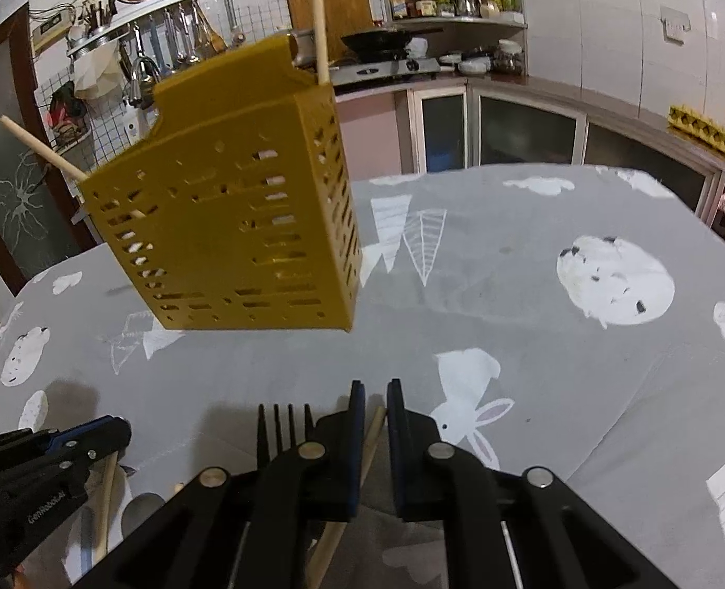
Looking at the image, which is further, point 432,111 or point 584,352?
point 432,111

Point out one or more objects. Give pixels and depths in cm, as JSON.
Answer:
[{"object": "spoon", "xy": [136, 504], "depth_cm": 10.9}, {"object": "fork", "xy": [263, 446], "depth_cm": 13.6}]

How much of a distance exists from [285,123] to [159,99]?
13.9cm

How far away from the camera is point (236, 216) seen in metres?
0.142

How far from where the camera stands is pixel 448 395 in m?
0.144

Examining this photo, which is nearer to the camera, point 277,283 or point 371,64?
point 277,283

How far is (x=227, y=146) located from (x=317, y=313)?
103 millimetres

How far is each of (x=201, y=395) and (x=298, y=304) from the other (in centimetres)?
7.9

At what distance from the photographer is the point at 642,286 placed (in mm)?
167

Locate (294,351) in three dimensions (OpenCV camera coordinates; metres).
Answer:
(-0.039, 0.032, 0.180)

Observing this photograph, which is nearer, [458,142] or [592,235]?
[592,235]

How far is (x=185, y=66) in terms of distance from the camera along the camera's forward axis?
90.7cm

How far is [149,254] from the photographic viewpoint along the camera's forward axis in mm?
162

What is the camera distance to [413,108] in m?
1.064

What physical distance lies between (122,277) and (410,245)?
0.292 metres

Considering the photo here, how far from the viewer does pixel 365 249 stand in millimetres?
238

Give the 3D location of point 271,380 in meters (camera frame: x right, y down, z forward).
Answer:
(-0.050, 0.046, 0.166)

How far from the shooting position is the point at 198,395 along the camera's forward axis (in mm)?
164
